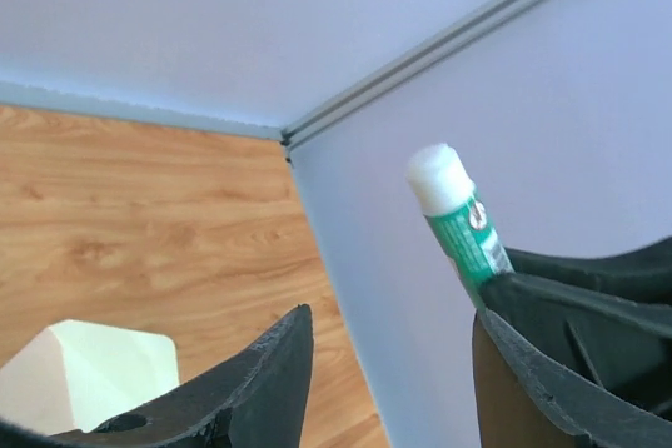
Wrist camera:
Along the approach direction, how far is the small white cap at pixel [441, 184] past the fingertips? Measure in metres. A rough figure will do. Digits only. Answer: 0.04
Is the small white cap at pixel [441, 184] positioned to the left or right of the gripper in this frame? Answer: right
